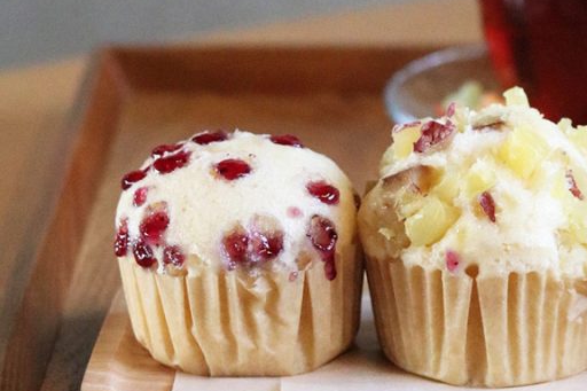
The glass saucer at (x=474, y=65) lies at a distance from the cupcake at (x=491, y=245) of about 274 millimeters.
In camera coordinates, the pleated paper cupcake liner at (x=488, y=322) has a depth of 529 millimeters.
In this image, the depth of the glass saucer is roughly 787 millimeters.
